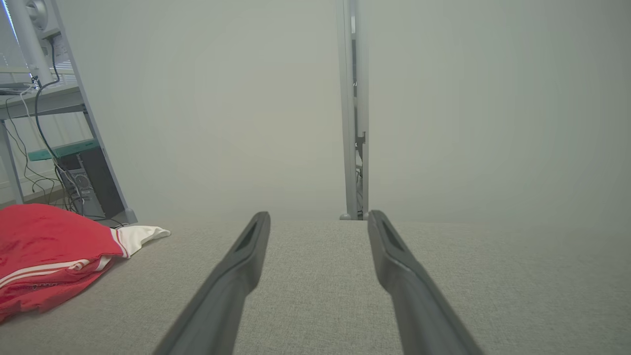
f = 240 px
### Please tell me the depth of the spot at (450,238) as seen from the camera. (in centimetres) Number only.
39.8

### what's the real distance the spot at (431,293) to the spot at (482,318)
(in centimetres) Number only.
25.3

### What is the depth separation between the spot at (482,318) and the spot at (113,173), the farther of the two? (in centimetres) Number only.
70.7

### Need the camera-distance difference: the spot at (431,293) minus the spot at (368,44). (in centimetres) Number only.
-54.3

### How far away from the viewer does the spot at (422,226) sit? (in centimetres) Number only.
45.4

